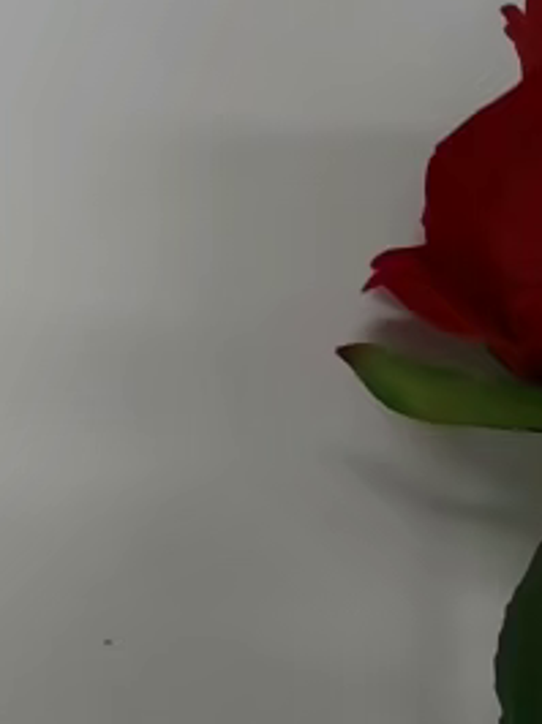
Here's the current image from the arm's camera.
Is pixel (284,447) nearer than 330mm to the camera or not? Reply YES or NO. YES.
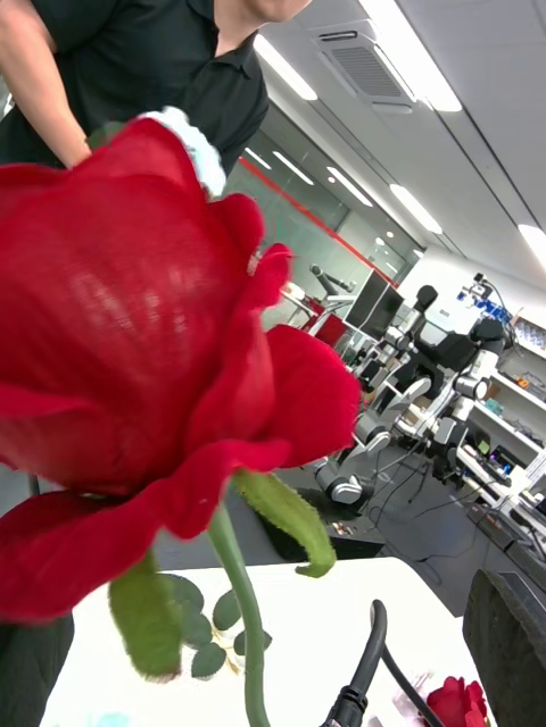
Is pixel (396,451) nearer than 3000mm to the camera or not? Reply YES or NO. NO.
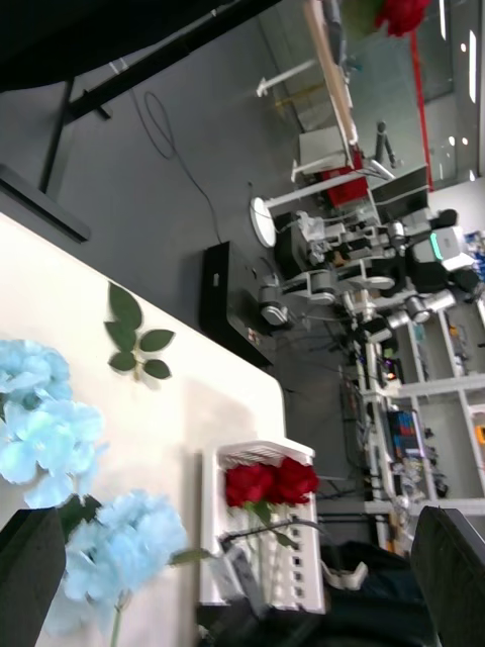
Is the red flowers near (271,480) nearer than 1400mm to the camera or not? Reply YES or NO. YES.
